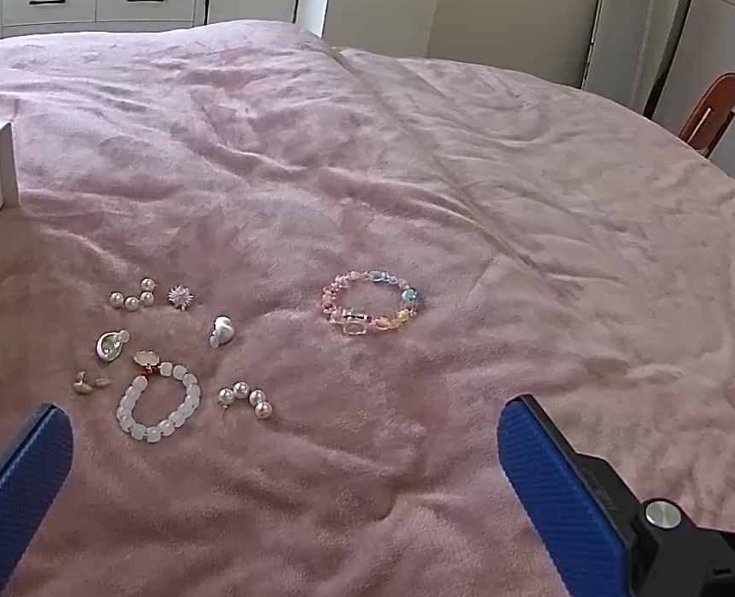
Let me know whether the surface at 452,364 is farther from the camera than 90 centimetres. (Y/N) N.
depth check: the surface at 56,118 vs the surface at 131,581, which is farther The surface at 56,118.
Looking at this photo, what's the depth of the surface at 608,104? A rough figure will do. Around 126 centimetres.
